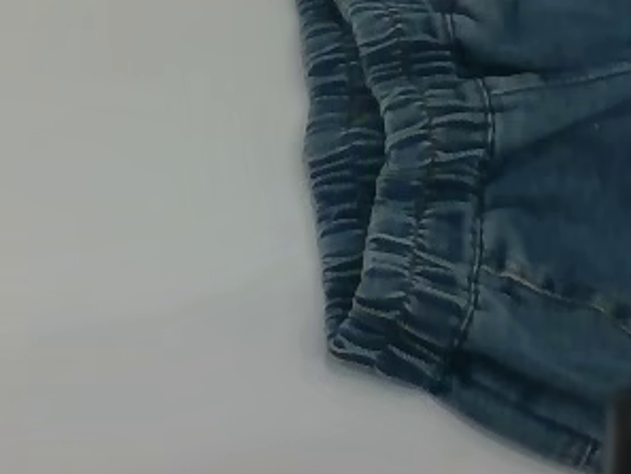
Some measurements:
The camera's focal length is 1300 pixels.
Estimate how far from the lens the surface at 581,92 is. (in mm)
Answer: I'd estimate 492 mm.
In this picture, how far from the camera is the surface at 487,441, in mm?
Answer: The camera is 433 mm from the surface at 487,441.
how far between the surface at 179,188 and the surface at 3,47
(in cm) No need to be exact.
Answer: Best guess: 10 cm.
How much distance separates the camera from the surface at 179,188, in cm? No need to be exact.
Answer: Looks like 49 cm.
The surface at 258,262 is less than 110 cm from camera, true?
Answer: Yes
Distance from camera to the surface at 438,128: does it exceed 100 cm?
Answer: No
